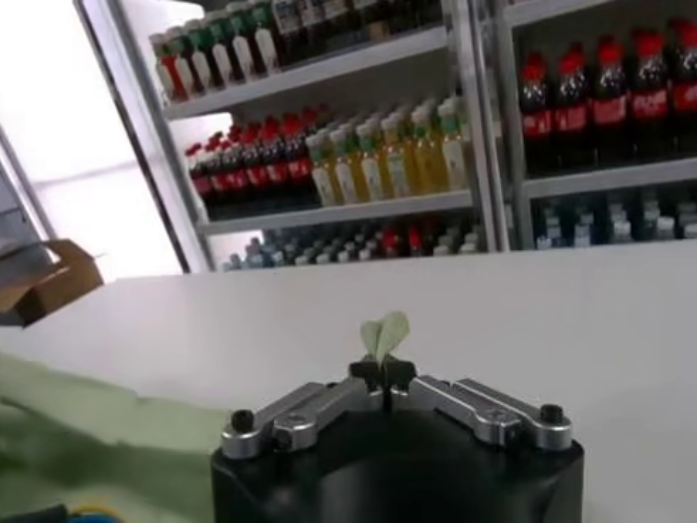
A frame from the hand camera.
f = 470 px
| the surface at (111, 302) observed depth | 0.81 m |
| lens-to-surface at (327, 229) distance | 1.56 m |
| the surface at (81, 265) depth estimate | 2.65 m |
| further back: the surface at (560, 208) or the surface at (507, 319) | The surface at (560, 208) |
